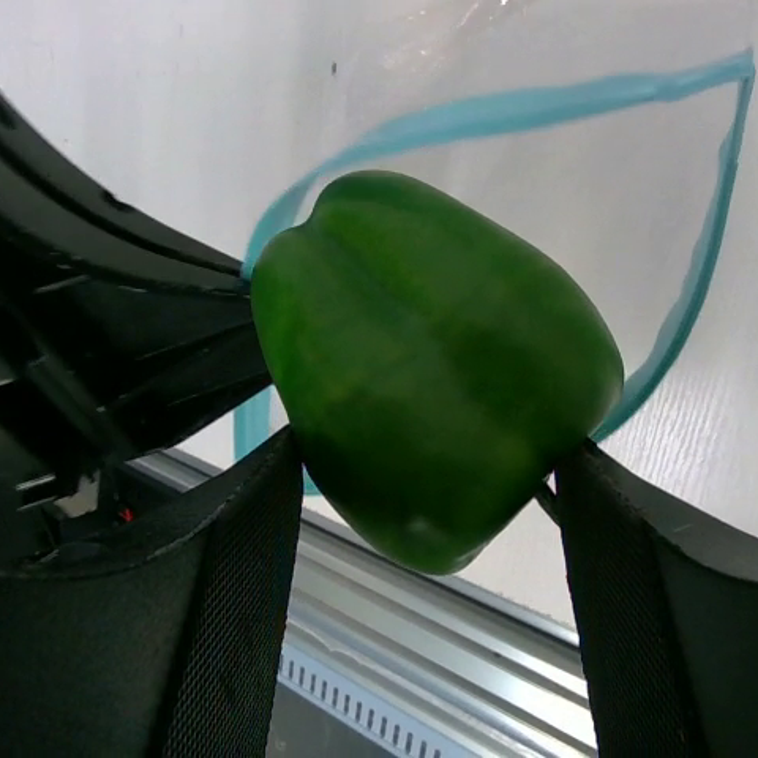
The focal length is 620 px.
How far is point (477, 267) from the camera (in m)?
0.132
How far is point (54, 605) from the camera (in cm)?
5.2
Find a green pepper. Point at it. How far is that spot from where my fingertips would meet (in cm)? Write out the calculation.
Where the fingertips would meet: at (428, 452), depth ≈ 14.9 cm
Green pepper: at (442, 362), depth ≈ 12.8 cm
Ahead = object depth - fingertip depth = 12.8 - 14.9 = -2.1 cm
Right of the fingertips ≈ 0.3 cm
Down from the fingertips ≈ -2.1 cm
Total distance = sqrt(ahead^2 + right^2 + down^2) = sqrt((-2.1)^2 + 0.3^2 + (-2.1)^2) = 3.0 cm
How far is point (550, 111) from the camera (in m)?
0.329
